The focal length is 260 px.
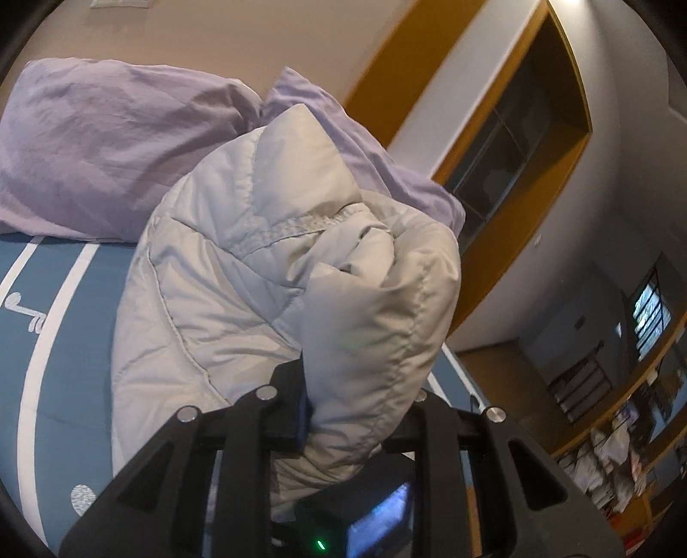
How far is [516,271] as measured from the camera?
4.891ft

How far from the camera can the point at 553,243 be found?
1531 millimetres

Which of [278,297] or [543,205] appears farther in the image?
[543,205]

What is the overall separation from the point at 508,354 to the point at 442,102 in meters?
3.51

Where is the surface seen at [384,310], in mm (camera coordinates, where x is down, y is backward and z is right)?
(8, -70, 11)

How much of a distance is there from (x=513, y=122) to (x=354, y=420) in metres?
1.60

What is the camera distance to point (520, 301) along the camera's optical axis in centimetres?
202.5

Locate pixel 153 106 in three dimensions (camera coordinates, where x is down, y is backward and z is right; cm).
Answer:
(-26.4, -25.6, -28.7)

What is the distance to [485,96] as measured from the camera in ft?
1.85

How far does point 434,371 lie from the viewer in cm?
52.6

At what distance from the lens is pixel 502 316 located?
205.2 cm

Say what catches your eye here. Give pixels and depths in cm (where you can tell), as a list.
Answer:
- wood-framed niche (515, 150): 117.4 cm
- beige puffer jacket (258, 279)
- green light (320, 545)

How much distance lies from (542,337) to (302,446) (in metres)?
5.01

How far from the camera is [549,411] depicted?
234.5 cm

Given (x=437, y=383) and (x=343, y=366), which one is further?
(x=437, y=383)

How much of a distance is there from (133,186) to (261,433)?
0.42 meters

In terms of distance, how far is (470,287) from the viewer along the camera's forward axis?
1548 millimetres

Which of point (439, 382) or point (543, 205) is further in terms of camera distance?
point (543, 205)
